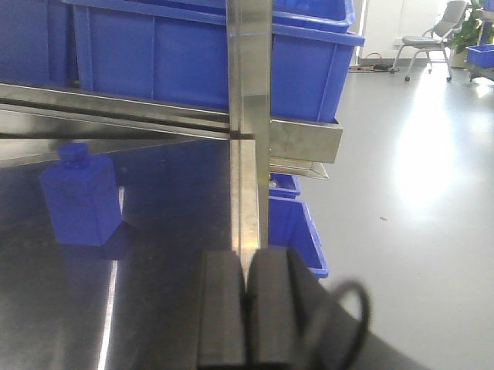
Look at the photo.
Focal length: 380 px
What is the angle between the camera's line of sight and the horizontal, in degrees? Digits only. 28
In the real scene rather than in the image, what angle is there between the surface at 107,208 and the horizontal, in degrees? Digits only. 89
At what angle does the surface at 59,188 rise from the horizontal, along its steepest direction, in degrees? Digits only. 89
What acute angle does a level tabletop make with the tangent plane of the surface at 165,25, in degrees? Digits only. 85
